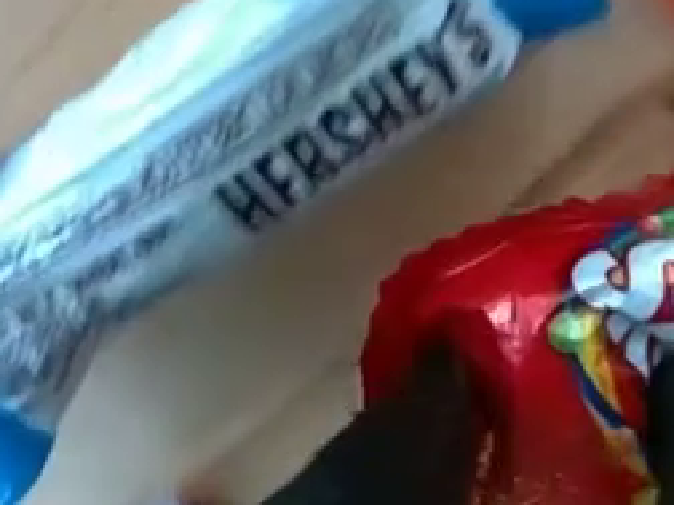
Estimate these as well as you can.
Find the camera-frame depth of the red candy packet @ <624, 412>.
3.5 inches
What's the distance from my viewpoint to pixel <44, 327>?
3.5 inches
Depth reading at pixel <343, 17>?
3.1 inches
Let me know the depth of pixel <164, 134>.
3.2 inches
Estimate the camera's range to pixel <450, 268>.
3.6 inches
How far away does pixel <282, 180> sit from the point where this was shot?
3.3 inches
